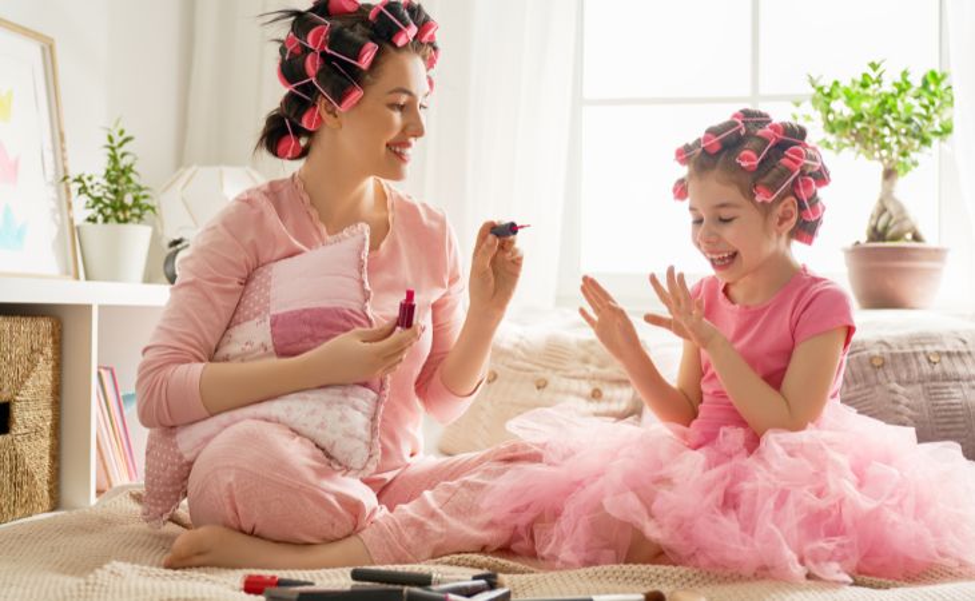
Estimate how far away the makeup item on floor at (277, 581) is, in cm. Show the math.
Opposite edges: (241, 584), (314, 584)
Physical size ≈ 7.8 cm
Size in pixels = 314 − 241 = 73 px
Focal length ≈ 1030 px
Distance from the camera = focal length × physical size ÷ size in pixels = 1030 × 7.8 ÷ 73 = 110.1 cm
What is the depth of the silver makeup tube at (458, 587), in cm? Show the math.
Opposite edges: (425, 588), (491, 588)
Physical size ≈ 6.8 cm
Size in pixels = 491 − 425 = 66 px
Distance from the camera = focal length × physical size ÷ size in pixels = 1030 × 6.8 ÷ 66 = 106.1 cm
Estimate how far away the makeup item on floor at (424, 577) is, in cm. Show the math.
Opposite edges: (350, 575), (497, 580)
Physical size ≈ 15.9 cm
Size in pixels = √((497 − 350)² + (580 − 575)²) = 147 px
Distance from the camera = focal length × physical size ÷ size in pixels = 1030 × 15.9 ÷ 147 = 111.4 cm
